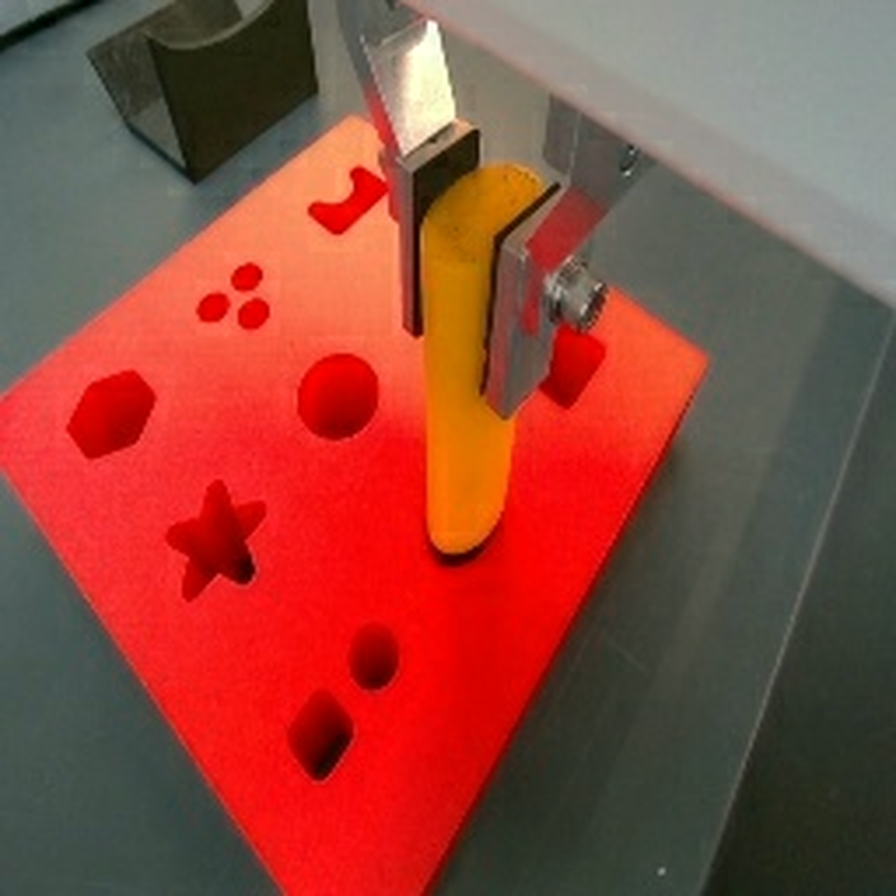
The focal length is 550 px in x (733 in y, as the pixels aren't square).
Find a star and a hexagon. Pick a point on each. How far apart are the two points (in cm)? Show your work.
Star: at (218, 537), depth ≈ 22.1 cm
Hexagon: at (113, 418), depth ≈ 24.8 cm
Offset in the image plane ≈ 7.0 cm
Depth offset = 24.8 - 22.1 = 2.7 cm
Total distance = sqrt(offset in the image plane^2 + depth offset^2) = sqrt(7.0^2 + 2.7^2) = 7.5 cm
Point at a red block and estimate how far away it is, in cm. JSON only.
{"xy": [526, 705], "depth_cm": 18.7}
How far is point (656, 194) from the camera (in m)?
0.376
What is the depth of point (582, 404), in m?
0.234
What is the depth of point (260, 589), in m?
0.197
